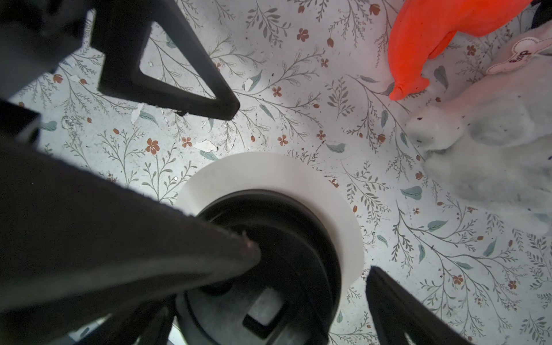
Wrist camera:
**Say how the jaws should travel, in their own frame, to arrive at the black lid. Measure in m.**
Head 0.010 m to the left, 0.003 m down and 0.014 m back.

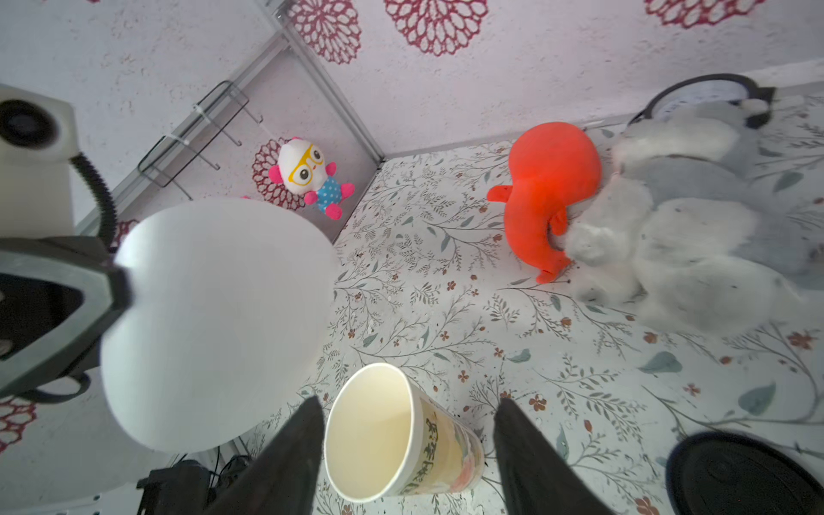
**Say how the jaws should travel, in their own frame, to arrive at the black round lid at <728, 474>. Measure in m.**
Head 0.245 m to the right, 0.154 m down and 0.066 m forward.

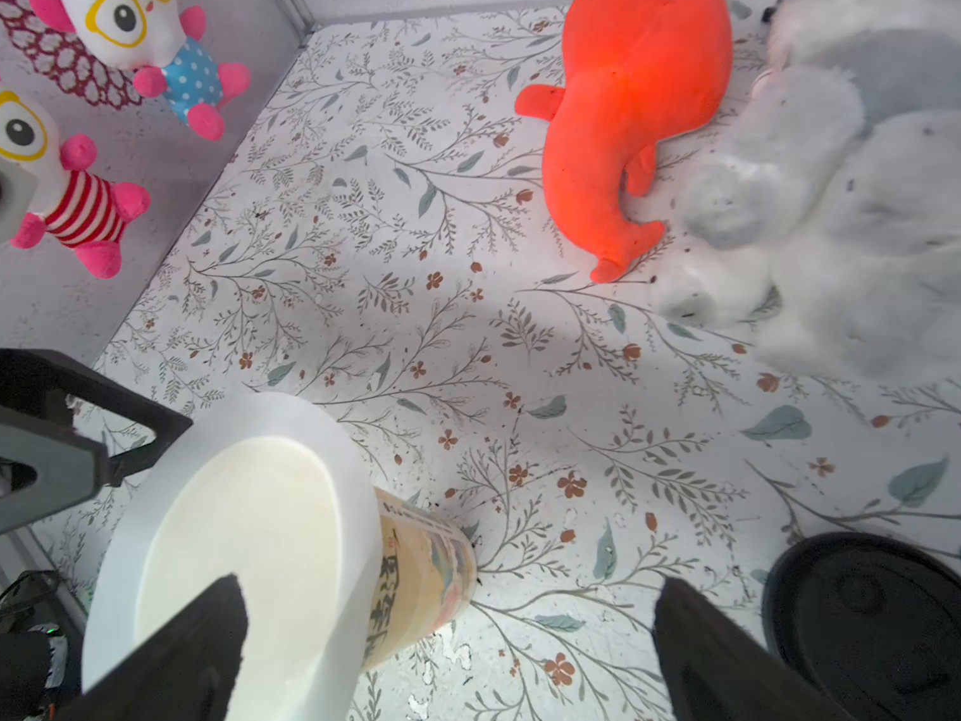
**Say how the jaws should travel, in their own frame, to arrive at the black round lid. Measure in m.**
Head 0.204 m to the right, 0.107 m down and 0.068 m forward.

